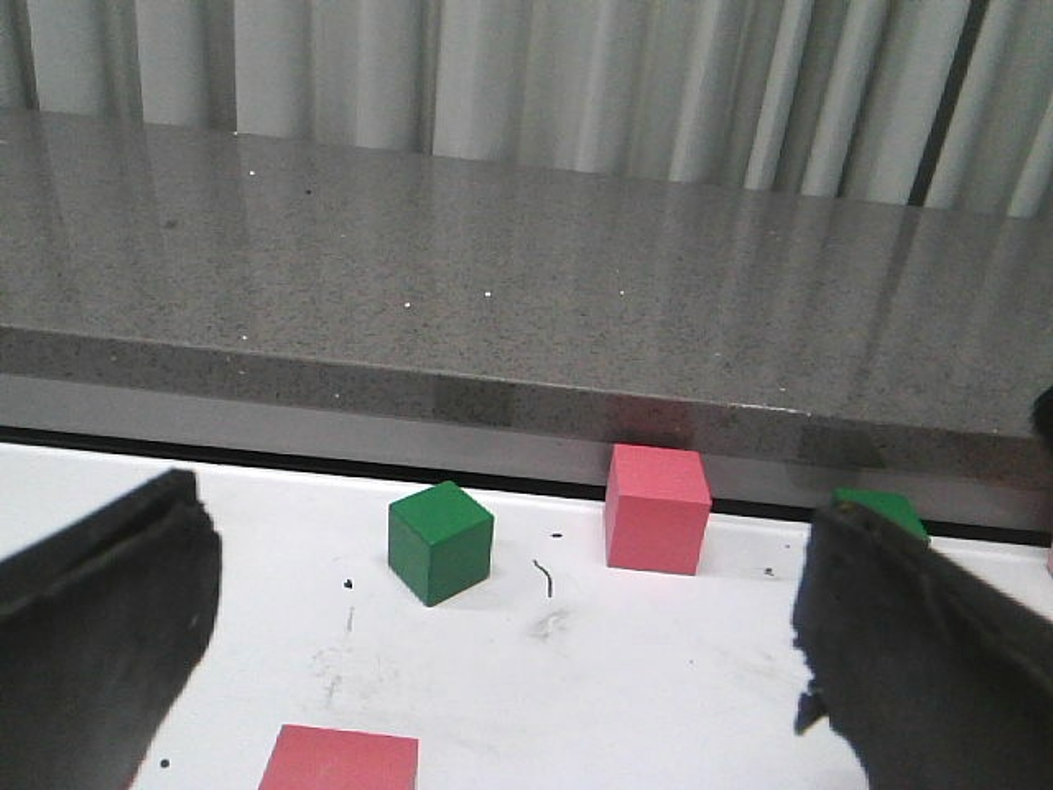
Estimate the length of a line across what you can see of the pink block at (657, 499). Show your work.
Actual span ≈ 8.1 cm
Edge pixels: (650, 570), (663, 449)
Span in the image = √((663 - 650)² + (570 - 449)²) = 122 px
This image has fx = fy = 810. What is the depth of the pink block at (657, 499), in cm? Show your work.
Depth = focal length · actual span / span in the image = 810 · 8.1 / 122 = 53.8 cm
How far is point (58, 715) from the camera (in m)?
0.069
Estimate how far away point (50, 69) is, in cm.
110.8
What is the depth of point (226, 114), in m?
1.163
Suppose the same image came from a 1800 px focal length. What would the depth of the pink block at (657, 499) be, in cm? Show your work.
Depth = focal length · actual span / span in the image = 1800 · 8.1 / 122 = 119.5 cm
